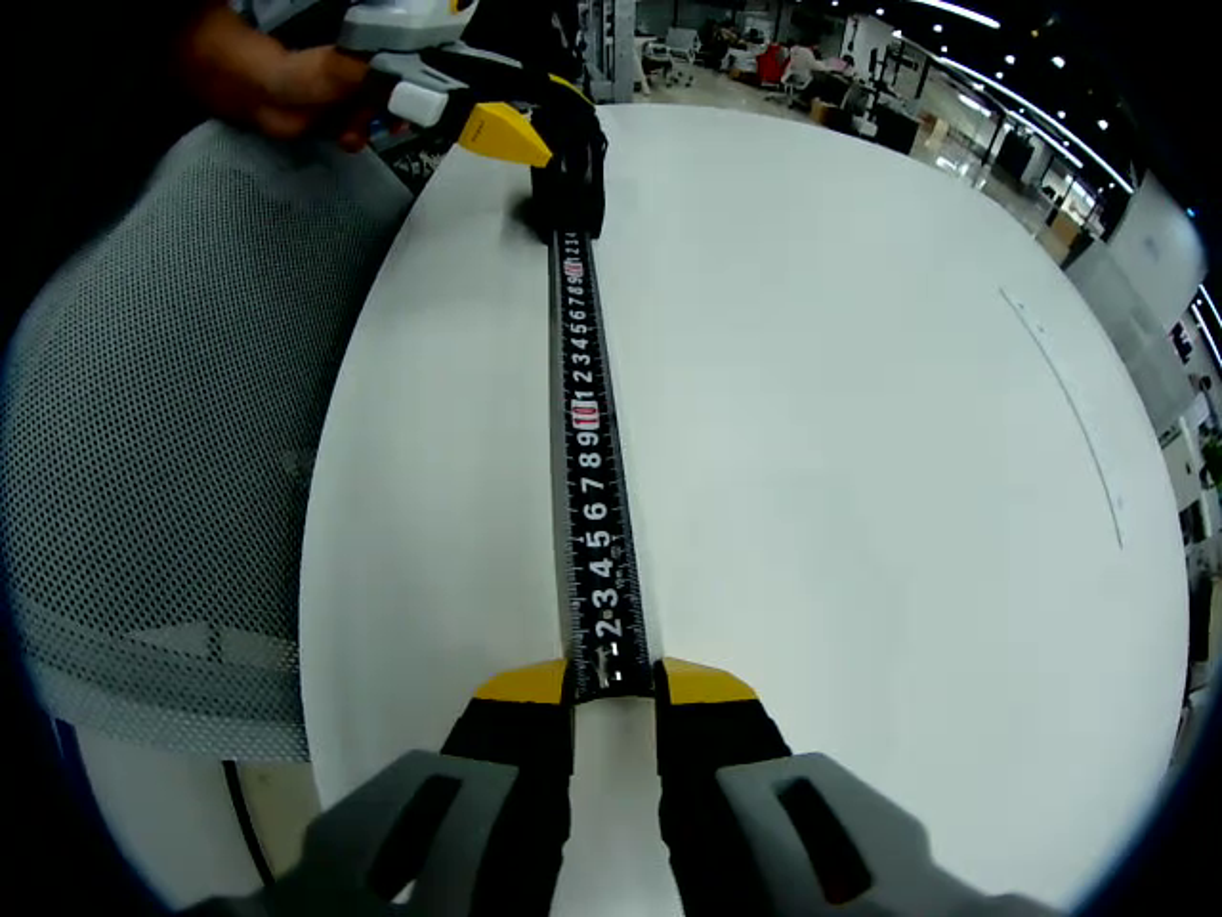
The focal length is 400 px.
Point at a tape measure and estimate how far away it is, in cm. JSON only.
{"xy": [608, 648], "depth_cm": 11.8}
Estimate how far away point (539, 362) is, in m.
0.18
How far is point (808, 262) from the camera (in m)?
0.23
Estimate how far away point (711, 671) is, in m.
0.10
